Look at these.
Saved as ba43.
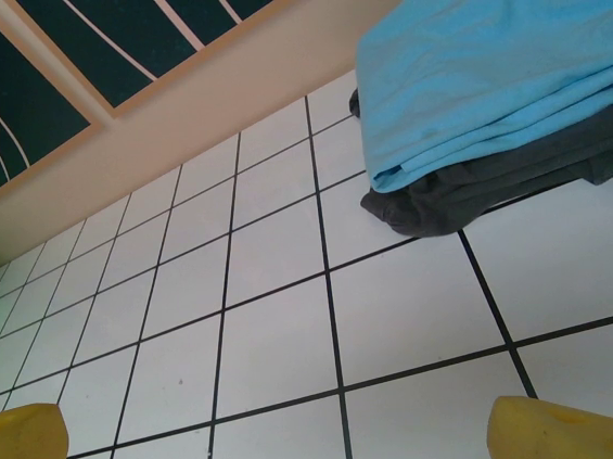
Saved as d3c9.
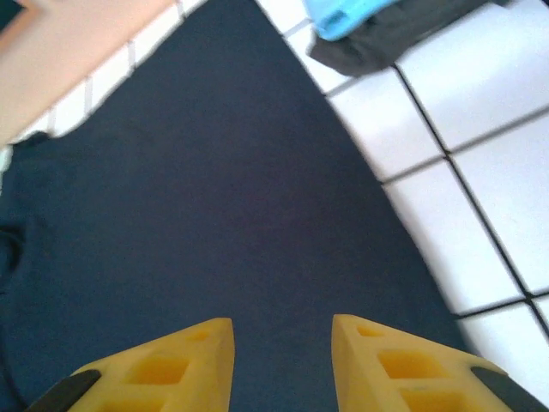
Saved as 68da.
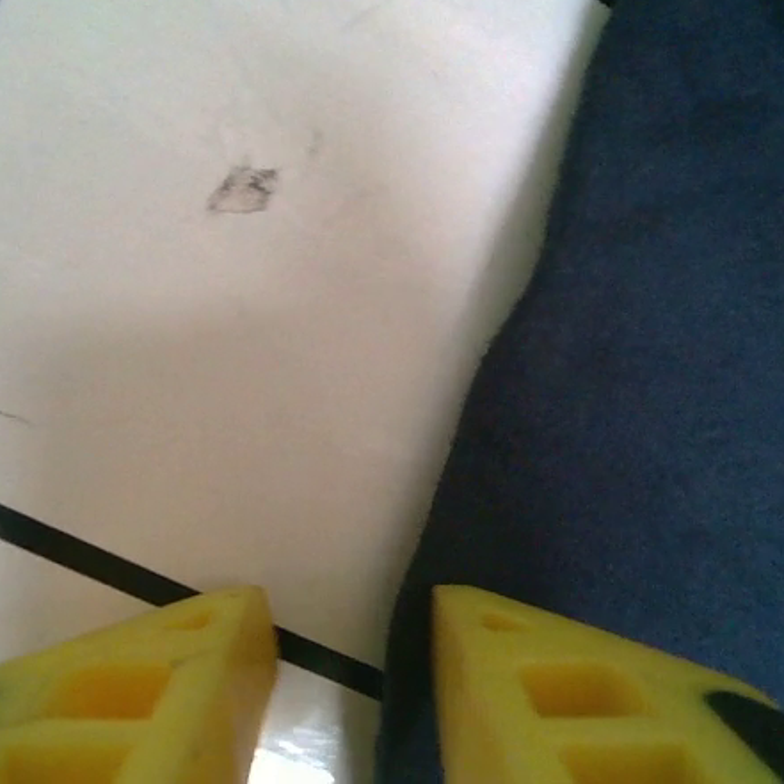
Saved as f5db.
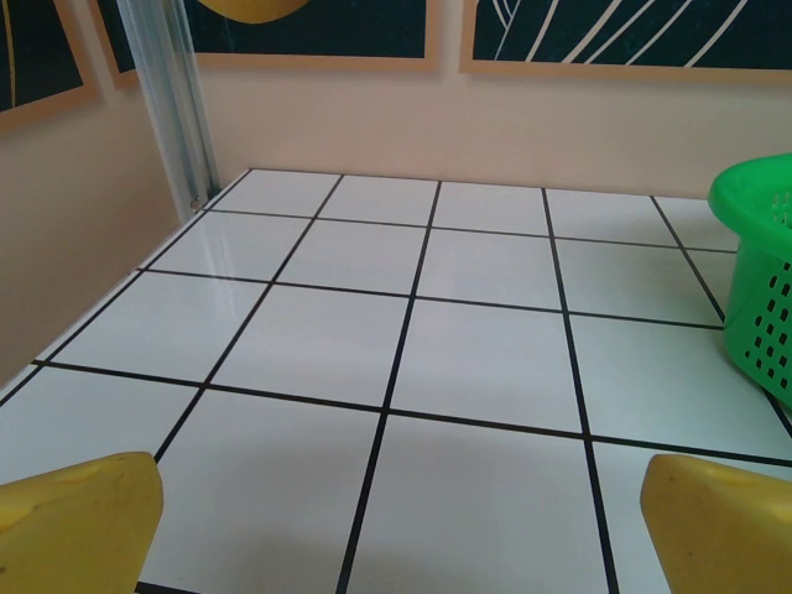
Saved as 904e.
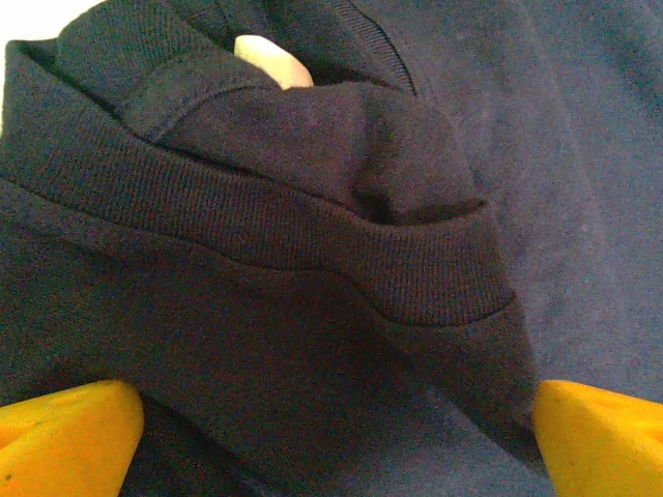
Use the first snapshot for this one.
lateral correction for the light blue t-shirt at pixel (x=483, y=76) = right
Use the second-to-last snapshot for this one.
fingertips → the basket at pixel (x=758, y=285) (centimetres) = 23.1
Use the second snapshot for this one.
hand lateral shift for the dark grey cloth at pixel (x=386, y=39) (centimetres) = 8.4 right
